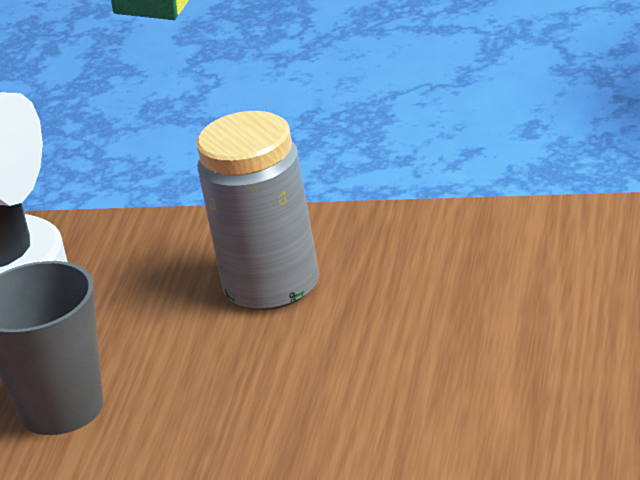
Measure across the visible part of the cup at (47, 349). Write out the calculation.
Actual size ≈ 11.4 cm
Edges: (40, 261), (55, 434)
Apparent size = √((55 - 40)² + (434 - 261)²) = 174 px
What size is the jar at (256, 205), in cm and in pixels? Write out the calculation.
Actual size ≈ 13.6 cm
Edges: (237, 113), (278, 307)
Apparent size = √((278 - 237)² + (307 - 113)²) = 198 px
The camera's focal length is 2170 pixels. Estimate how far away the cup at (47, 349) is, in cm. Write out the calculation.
Distance from the camera = focal length · actual size / apparent size = 2170 · 11.4 / 174 = 142.2 cm
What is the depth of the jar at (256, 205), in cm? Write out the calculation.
Distance from the camera = focal length · actual size / apparent size = 2170 · 13.6 / 198 = 149.1 cm
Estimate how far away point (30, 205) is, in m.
2.95
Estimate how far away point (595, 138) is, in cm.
287.3
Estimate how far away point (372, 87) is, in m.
3.08
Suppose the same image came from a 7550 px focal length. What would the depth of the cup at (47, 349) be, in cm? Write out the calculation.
Distance from the camera = focal length · actual size / apparent size = 7550 · 11.4 / 174 = 494.7 cm
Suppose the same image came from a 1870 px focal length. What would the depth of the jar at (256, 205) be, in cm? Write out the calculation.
Distance from the camera = focal length · actual size / apparent size = 1870 · 13.6 / 198 = 128.4 cm
